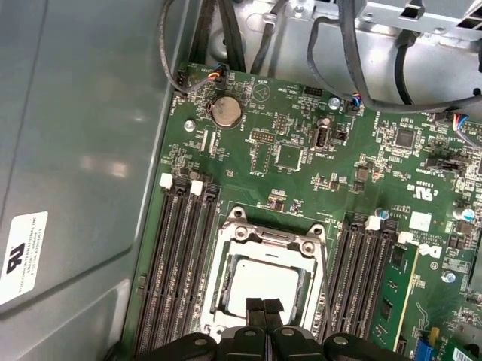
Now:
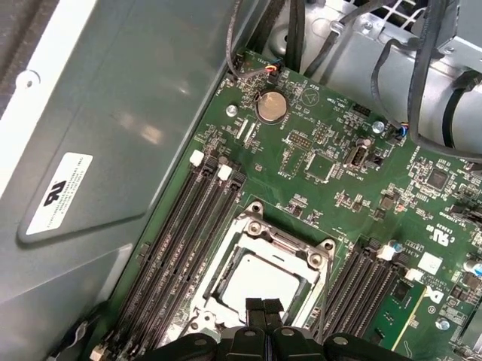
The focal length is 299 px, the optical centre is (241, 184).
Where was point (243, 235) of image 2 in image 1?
[232, 242]
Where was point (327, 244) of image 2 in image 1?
[316, 230]
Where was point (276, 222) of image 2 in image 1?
[262, 222]
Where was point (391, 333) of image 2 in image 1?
[397, 300]
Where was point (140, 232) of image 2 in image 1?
[134, 266]
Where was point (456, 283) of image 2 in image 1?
[450, 234]
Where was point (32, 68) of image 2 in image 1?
out of view
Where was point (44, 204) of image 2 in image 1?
[7, 272]
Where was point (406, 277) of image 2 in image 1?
[398, 241]
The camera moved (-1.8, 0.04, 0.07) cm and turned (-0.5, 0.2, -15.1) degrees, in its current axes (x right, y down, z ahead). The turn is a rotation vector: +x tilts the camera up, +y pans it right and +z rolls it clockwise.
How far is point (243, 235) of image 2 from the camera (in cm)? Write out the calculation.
Match in image 1: (232, 242)
Lens distortion: small
With the camera's turn undone = (232, 242) rotated by (0.5, -0.2, 15.1) degrees = (217, 235)
Shift in x = 217 - 243 = -26 px
Pixels from centre = 217 - 241 = -24 px
Depth = (focal length * move right - pixels from centre * move ahead) / shift = (299 * (-1.8) - (-24) * 0.07) / (-26) = (-538.2 - (-1.68)) / (-26) = -536.52 / (-26) = 20.6 cm
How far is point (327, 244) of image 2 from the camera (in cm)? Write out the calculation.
Match in image 1: (316, 230)
Lens distortion: small
With the camera's turn undone = (316, 230) rotated by (0.5, -0.2, 15.1) degrees = (301, 245)
Shift in x = 301 - 327 = -26 px
Pixels from centre = 301 - 241 = 60 px
Depth = (focal length * move right - pixels from centre * move ahead) / shift = (299 * (-1.8) - 60 * 0.07) / (-26) = (-538.2 - 4.2) / (-26) = -542.4 / (-26) = 20.9 cm
